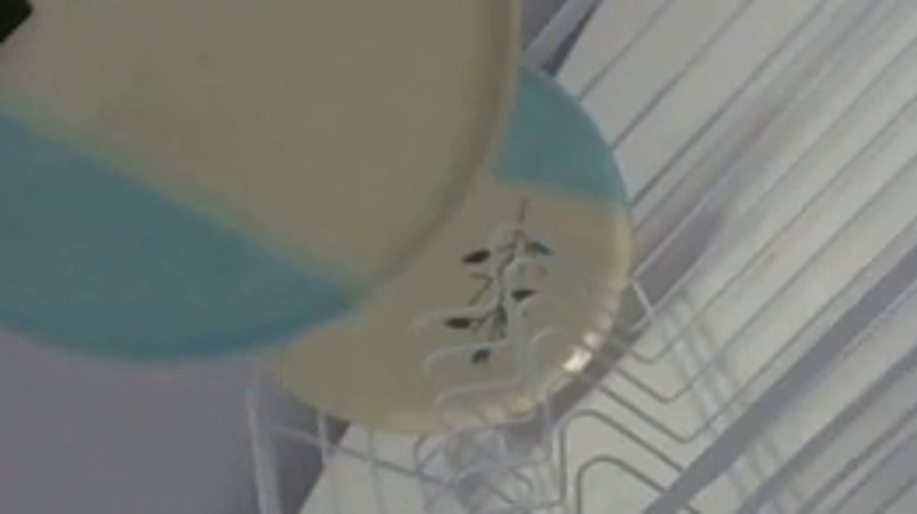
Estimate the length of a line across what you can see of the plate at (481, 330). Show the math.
Physical size ~ 18.2 cm
Edges: (372, 426), (610, 155)
Size in pixels = sqrt((610 - 372)**2 + (426 - 155)**2) = 361 px
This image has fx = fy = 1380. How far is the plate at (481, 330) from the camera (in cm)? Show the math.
Depth = focal length * physical size / size in pixels = 1380 * 18.2 / 361 = 69.6 cm
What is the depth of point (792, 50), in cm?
71.2
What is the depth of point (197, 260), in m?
0.43
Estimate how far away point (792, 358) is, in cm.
61.0
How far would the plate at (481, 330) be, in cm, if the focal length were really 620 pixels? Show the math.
Depth = focal length * physical size / size in pixels = 620 * 18.2 / 361 = 31.3 cm
